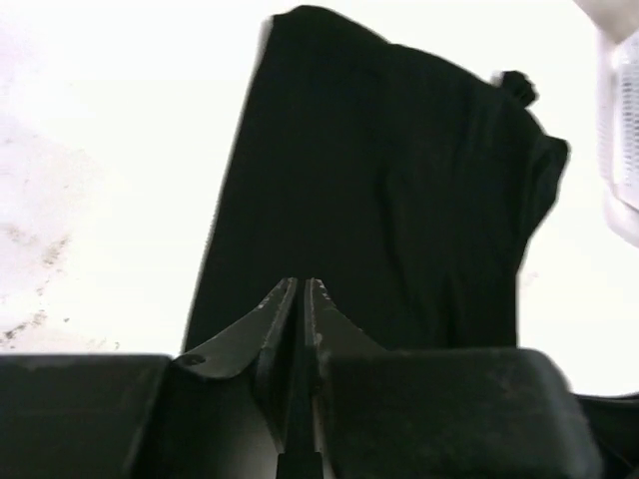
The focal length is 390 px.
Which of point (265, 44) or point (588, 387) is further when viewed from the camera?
point (588, 387)

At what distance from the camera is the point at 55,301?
222 mm

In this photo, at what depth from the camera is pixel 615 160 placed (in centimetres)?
58.0

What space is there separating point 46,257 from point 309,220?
17.6 centimetres

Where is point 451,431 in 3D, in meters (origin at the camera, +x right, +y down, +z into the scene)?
(0.011, 0.015, 0.030)

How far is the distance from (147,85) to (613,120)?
26.51 inches

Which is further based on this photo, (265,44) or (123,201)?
(265,44)

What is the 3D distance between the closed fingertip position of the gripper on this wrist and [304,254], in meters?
0.155

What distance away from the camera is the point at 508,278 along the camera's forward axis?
422 millimetres

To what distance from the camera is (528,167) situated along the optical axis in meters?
0.455

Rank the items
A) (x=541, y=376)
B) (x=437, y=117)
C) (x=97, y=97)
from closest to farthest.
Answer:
(x=541, y=376)
(x=97, y=97)
(x=437, y=117)

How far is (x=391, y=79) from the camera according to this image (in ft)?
1.215

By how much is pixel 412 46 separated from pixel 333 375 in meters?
0.429

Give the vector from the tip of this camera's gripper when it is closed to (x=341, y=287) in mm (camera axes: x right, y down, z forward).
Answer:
(29, 18, 167)

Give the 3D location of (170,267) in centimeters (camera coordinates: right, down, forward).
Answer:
(-9.3, 1.5, 25.6)

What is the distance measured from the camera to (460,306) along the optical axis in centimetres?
38.1

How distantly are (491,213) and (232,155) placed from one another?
0.940 ft

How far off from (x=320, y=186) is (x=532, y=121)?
308 millimetres

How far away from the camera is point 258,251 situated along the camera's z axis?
0.940 ft

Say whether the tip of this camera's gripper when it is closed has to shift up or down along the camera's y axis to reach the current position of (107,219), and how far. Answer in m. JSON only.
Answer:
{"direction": "up", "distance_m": 0.033}

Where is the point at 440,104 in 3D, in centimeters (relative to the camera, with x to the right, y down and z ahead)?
(13.3, -14.6, 40.0)

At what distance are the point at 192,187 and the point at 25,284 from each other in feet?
0.372

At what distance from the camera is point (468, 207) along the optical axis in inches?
15.78

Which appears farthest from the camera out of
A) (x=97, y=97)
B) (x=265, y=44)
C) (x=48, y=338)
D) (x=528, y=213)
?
(x=528, y=213)

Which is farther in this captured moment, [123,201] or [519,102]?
[519,102]

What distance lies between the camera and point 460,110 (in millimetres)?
415

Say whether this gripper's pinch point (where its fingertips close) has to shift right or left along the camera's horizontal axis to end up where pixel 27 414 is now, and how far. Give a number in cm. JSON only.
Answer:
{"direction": "left", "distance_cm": 1.8}
